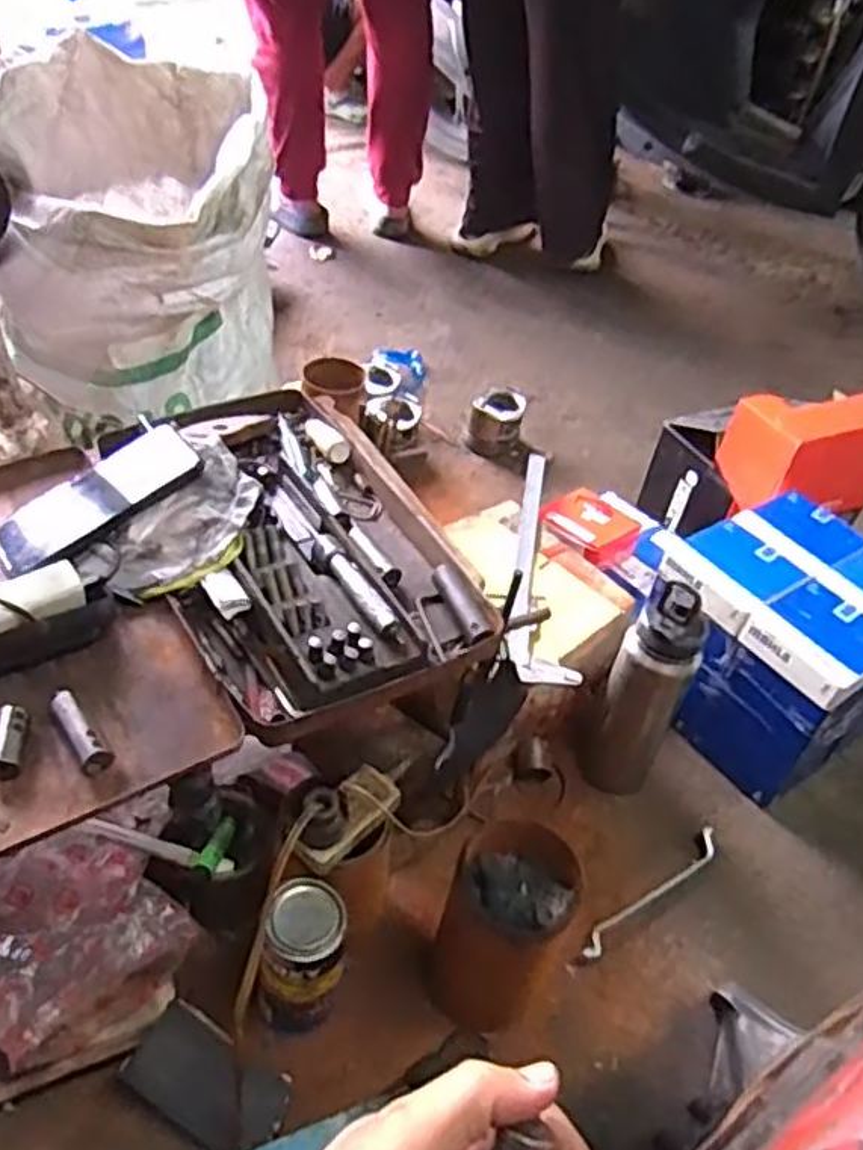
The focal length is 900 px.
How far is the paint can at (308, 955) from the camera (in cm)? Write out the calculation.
Edges: (310, 878), (292, 1033)
Actual span ≈ 13.4 cm
Span in the image = √((310 − 292)² + (1033 − 878)²) = 156 px
Depth = focal length × actual span ÷ span in the image = 900 × 13.4 ÷ 156 = 77.3 cm
